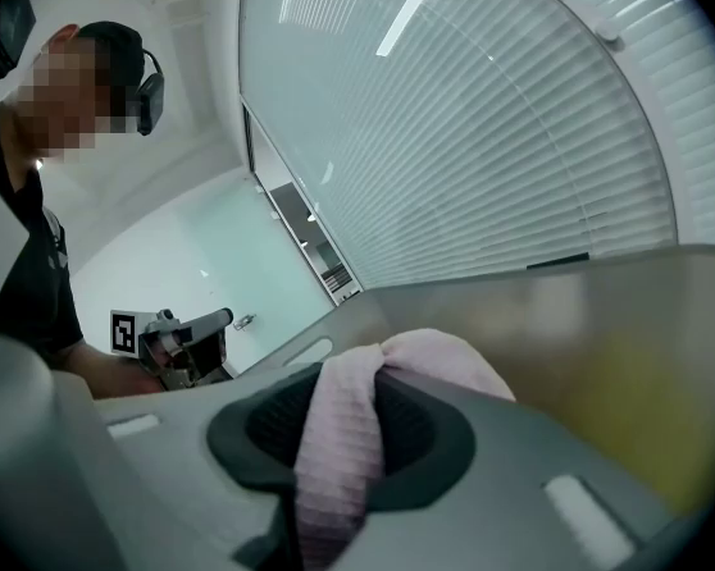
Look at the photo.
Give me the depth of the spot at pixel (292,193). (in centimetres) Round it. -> About 224 centimetres.
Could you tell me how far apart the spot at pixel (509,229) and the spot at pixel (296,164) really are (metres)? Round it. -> About 0.99 metres.
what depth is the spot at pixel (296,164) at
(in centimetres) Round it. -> About 88 centimetres.
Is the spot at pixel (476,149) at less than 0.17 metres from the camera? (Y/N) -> N.
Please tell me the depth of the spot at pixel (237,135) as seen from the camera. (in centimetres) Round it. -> About 138 centimetres.
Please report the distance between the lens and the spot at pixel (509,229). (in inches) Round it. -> About 13 inches.
